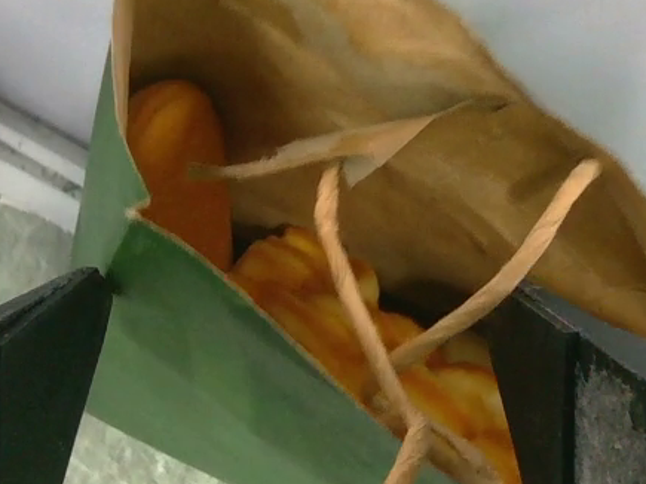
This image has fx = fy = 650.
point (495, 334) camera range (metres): 0.14
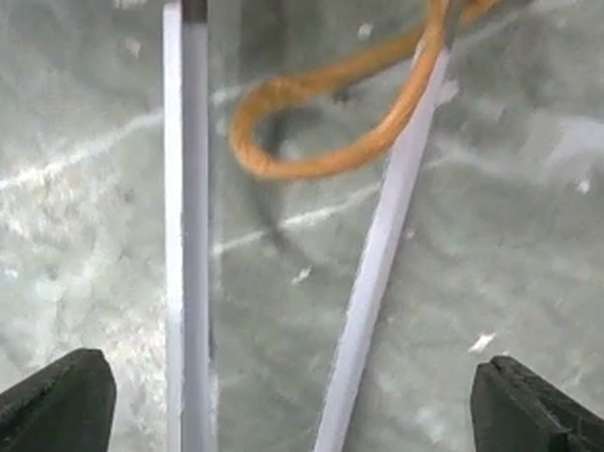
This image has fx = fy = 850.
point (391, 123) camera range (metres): 0.17
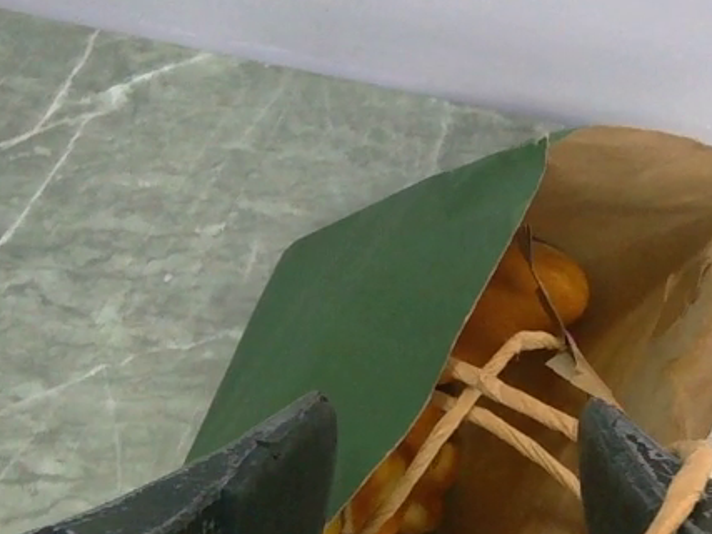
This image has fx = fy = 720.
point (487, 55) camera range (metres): 0.47
